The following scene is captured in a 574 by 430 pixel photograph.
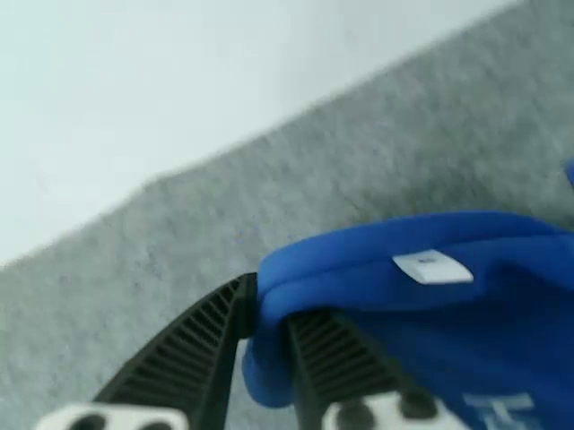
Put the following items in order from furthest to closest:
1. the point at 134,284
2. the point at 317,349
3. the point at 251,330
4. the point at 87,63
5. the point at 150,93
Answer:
the point at 134,284, the point at 150,93, the point at 87,63, the point at 251,330, the point at 317,349

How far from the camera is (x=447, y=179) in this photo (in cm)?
22.5

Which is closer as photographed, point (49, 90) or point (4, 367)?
point (49, 90)

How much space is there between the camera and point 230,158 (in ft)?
0.95

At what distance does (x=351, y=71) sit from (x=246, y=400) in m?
0.21

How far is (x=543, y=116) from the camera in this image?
220 mm

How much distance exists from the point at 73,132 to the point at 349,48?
18.1 centimetres

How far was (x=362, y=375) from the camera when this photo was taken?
0.281 feet

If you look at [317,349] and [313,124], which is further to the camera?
[313,124]

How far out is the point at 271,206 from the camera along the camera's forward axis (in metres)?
0.26

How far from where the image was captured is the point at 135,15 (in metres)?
0.21

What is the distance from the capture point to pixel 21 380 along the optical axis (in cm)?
27.6

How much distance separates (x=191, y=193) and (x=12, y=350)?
0.17m

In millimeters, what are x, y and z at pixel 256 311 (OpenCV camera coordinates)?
(-9, 28, 120)

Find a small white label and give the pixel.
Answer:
(433,267)

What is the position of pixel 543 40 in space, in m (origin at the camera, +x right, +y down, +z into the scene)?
(0.151, -0.103, 0.239)

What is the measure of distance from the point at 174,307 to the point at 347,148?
149 mm

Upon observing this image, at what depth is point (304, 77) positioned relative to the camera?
27.1 cm
